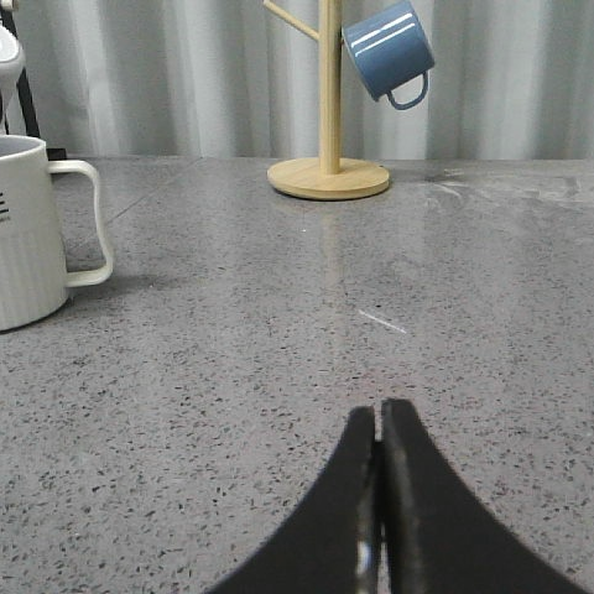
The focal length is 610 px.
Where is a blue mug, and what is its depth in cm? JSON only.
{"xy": [387, 46], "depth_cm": 55.3}
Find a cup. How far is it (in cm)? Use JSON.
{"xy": [24, 277], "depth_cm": 34.0}
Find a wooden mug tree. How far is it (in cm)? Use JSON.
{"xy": [327, 176], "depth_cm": 62.0}
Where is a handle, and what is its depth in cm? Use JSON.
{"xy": [87, 277], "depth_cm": 37.8}
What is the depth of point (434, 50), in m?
0.74
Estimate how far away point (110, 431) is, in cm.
26.4
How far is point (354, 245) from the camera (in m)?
0.47
